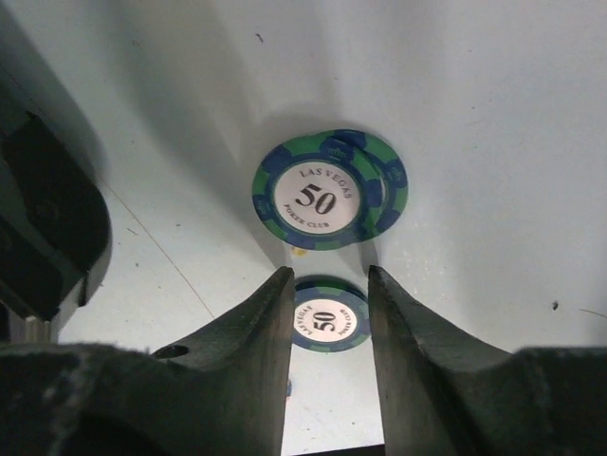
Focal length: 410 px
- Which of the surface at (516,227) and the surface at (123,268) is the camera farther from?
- the surface at (123,268)
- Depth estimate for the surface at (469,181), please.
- 4.8 inches
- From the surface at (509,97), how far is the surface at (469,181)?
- 1.1 inches
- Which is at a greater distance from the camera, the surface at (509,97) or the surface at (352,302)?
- the surface at (352,302)
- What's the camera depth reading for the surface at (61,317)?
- 4.3 inches
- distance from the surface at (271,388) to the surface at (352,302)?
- 2.6 inches
